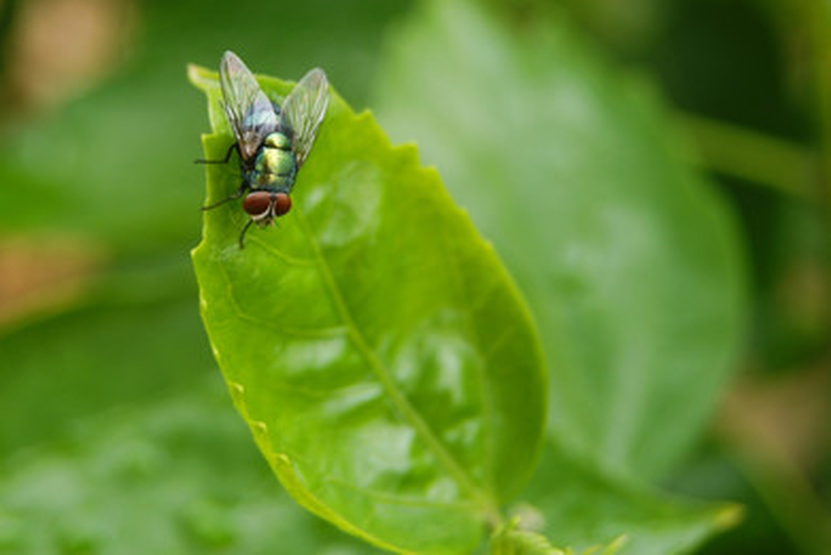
width of the fly at [268, 137]? Tell me briefly.
Answer: 0.6 cm
What's the real length of the fly at [268, 137], longest dimension? Tell me briefly.
Answer: I'd put the fly at [268, 137] at 1.0 cm.
